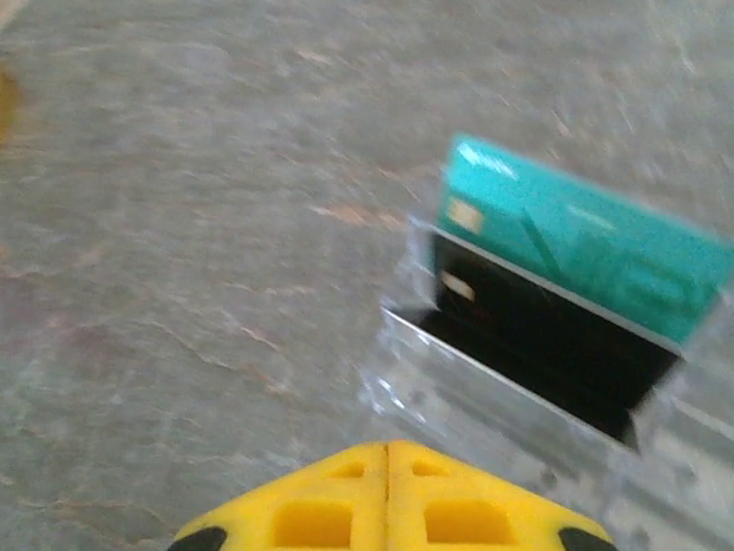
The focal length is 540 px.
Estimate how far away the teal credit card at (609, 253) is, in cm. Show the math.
Real size ≈ 9.1 cm
Edges: (443, 186), (718, 297)
Size in pixels = √((718 − 443)² + (297 − 186)²) = 297 px
Distance from the camera = focal length × real size ÷ size in pixels = 540 × 9.1 ÷ 297 = 16.5 cm
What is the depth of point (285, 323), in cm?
28.7
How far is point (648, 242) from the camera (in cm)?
15.8
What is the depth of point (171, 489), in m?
0.263
